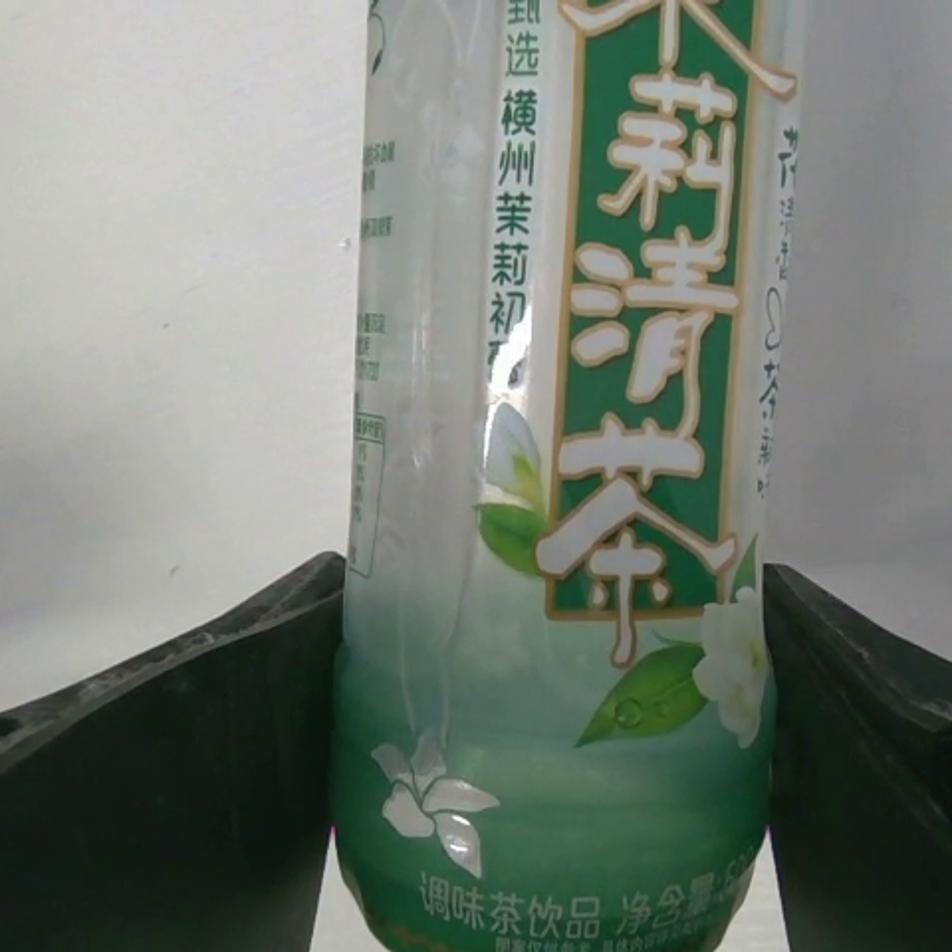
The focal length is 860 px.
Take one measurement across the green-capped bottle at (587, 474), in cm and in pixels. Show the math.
True span ~ 5.1 cm
Edges: (354, 464), (767, 483)
Apparent span = sqrt((767 - 354)**2 + (483 - 464)**2) = 413 px
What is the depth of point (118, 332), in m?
0.265
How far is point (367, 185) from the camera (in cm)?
10.8
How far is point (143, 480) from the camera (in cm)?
26.7
